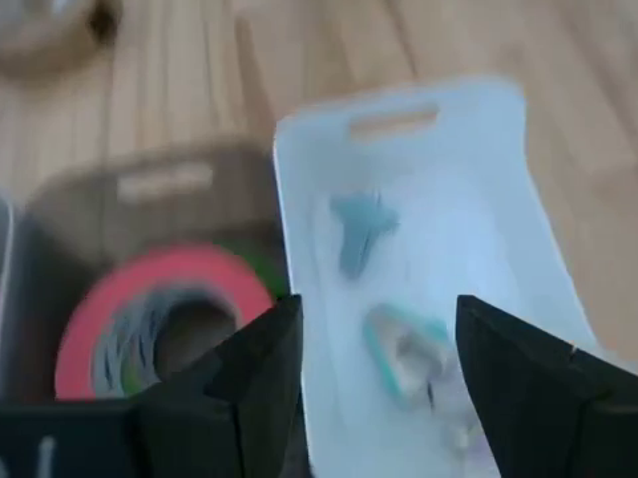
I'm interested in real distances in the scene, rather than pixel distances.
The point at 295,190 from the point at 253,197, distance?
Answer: roughly 5.0 centimetres
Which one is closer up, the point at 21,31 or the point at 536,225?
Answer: It's the point at 536,225.
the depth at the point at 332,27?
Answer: Depth: 38.7 centimetres.
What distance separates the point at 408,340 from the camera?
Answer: Approximately 24.6 centimetres.
